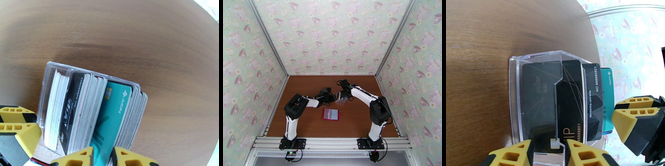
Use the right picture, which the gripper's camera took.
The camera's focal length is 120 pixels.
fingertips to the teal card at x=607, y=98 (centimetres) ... 9
